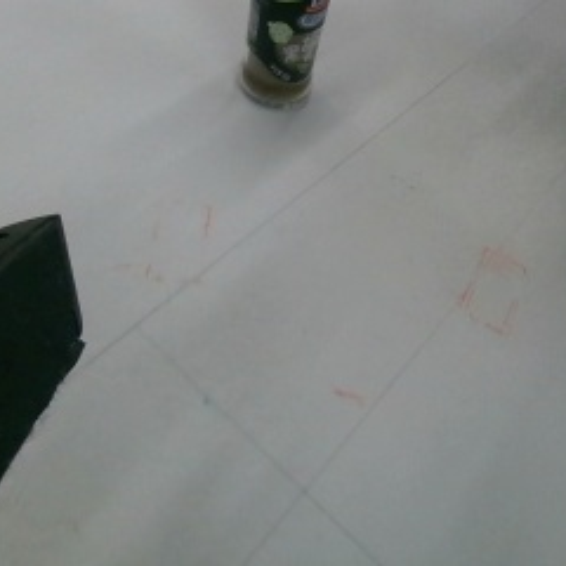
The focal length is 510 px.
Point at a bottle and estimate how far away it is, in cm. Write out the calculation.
Pixel: (281, 22)
Edge pixels: (247, 45), (315, 56)
Apparent size = sqrt((315 - 247)**2 + (56 - 45)**2) = 69 px
Physical size ~ 3.5 cm
Depth = focal length * physical size / apparent size = 510 * 3.5 / 69 = 25.9 cm
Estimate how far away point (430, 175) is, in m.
0.279
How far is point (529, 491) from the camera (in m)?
0.201
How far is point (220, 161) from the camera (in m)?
0.255
